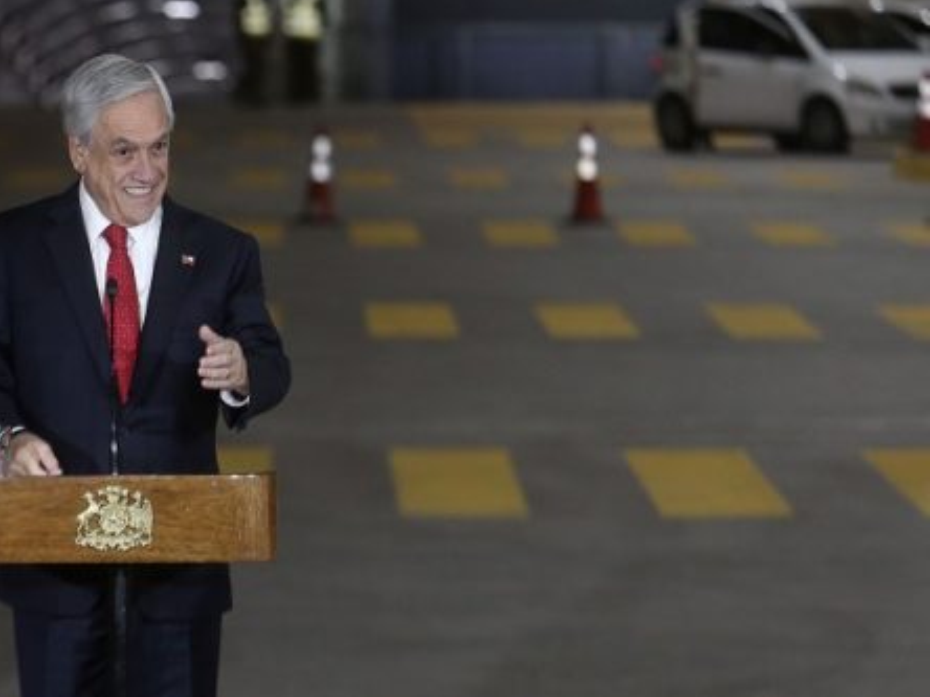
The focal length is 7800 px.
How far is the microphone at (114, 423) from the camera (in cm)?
1564.9
